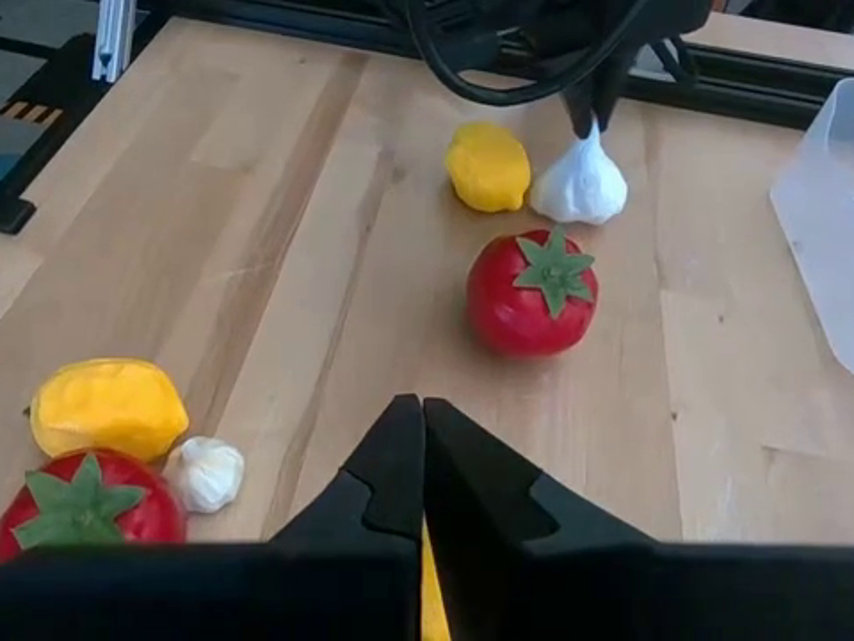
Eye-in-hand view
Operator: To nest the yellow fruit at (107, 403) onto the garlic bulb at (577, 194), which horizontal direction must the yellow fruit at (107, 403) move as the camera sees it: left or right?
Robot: right
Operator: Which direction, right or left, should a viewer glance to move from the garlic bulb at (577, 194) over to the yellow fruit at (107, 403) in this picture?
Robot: left
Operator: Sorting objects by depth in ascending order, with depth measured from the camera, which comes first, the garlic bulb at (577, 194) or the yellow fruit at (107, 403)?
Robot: the yellow fruit
